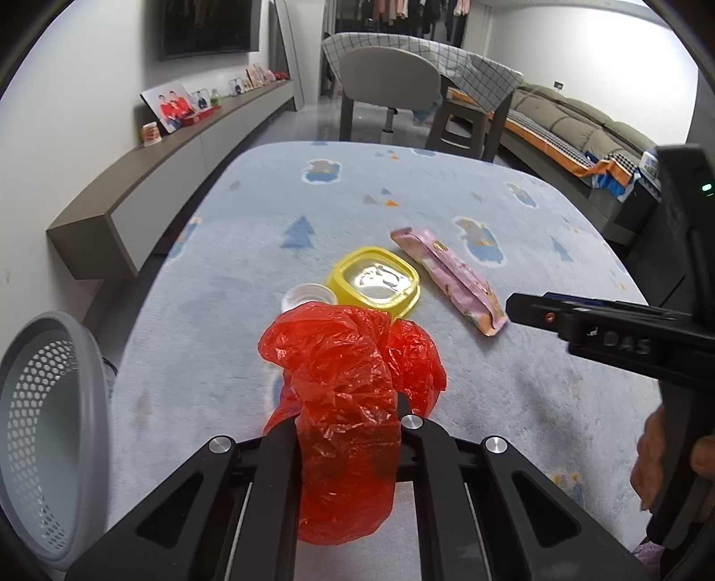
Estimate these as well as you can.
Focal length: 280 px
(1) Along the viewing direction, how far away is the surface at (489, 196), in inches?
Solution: Approximately 14.8 in
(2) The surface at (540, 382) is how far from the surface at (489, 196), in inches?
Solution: Approximately 12.1 in
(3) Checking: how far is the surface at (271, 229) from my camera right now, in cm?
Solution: Approximately 26.8 cm
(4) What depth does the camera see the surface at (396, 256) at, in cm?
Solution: Approximately 23.0 cm
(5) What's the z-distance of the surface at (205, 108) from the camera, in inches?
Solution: Approximately 35.0 in
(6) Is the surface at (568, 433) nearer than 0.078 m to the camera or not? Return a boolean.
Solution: False
